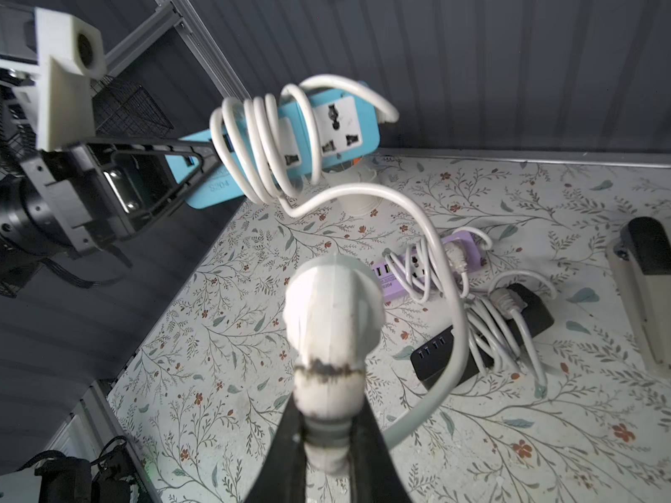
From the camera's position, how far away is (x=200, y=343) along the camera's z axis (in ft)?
1.900

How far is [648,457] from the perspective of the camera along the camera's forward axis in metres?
0.266

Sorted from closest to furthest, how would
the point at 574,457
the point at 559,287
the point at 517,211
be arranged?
the point at 574,457
the point at 559,287
the point at 517,211

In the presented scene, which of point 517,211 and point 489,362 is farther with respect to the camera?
point 517,211

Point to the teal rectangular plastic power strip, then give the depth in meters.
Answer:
[333,125], 0.210 meters

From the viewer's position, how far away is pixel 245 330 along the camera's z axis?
1.791 feet

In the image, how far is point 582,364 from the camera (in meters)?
0.317

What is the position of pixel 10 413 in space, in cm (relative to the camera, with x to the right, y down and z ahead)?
(-64.7, 30.1, 55.7)

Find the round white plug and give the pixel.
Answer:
(333,313)

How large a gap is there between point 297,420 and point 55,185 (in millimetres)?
199

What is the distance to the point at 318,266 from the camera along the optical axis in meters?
0.086

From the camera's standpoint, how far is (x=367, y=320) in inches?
3.27

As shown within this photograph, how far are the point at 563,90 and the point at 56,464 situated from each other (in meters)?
0.853

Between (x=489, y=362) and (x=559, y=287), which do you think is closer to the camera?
(x=489, y=362)

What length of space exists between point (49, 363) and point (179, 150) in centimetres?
68.8

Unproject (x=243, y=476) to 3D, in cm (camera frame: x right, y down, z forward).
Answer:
(-13.2, 30.3, 41.0)

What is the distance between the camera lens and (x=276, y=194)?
21.3 cm

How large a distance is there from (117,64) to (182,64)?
0.141 m

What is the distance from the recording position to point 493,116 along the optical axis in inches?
18.96
